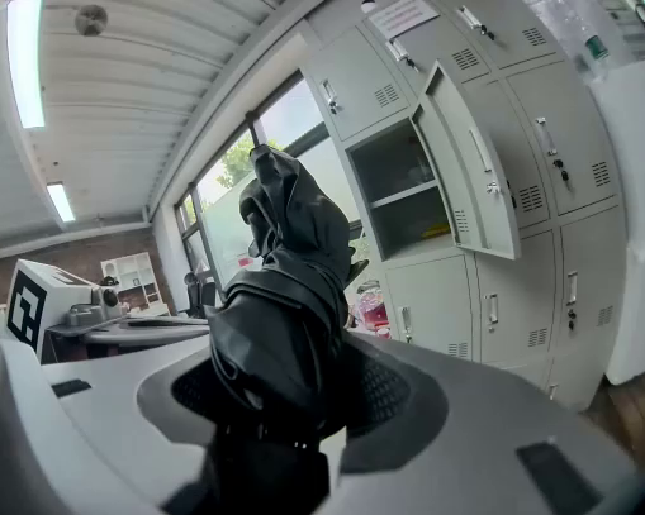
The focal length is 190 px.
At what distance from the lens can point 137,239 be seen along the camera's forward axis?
2.815 m

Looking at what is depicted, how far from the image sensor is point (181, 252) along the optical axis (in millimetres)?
2943

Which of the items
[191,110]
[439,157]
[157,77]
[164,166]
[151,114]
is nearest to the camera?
[439,157]

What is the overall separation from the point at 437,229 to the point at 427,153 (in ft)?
1.346

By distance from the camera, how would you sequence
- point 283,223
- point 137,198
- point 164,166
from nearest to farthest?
point 283,223
point 164,166
point 137,198

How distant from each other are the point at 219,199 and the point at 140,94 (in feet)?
5.088

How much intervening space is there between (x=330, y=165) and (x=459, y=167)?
1.221 metres

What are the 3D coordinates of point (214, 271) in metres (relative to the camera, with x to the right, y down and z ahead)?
(-1.592, 0.239, 2.584)

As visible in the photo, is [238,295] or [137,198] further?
[137,198]

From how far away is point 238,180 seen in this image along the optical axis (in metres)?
1.962

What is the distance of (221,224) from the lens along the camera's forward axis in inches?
92.02

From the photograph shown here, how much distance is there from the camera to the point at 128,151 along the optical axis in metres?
1.430

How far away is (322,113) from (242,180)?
164.2cm

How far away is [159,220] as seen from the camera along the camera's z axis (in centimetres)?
282.8

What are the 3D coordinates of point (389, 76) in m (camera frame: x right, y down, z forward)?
(0.242, -0.573, 0.456)

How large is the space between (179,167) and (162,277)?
244.1 centimetres

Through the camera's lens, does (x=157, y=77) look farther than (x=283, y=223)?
Yes

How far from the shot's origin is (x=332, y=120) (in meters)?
0.595

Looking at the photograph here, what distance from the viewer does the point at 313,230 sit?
0.115 meters

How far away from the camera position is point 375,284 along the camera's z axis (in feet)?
4.541

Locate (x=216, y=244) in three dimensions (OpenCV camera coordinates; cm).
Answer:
(-154.3, -16.1, 251.5)

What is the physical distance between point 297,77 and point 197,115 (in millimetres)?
1167

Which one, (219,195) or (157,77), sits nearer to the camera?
(157,77)
